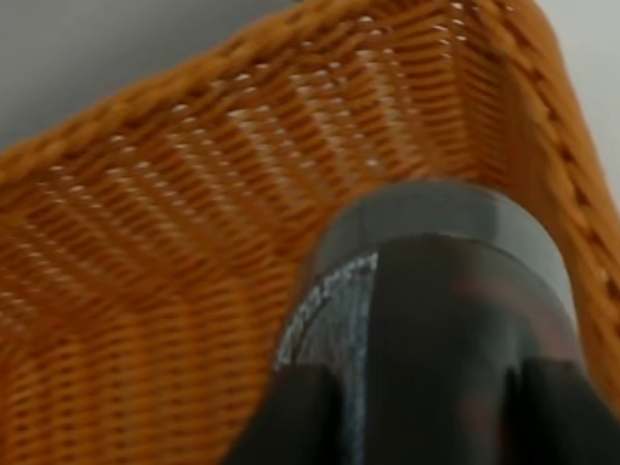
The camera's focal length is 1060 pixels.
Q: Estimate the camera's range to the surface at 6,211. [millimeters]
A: 374 millimeters or so.
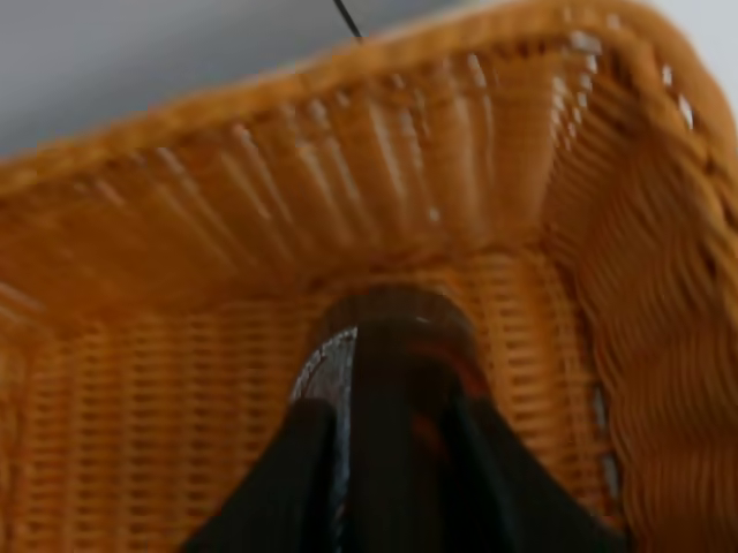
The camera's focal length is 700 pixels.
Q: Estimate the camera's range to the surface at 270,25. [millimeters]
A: 314 millimeters or so.
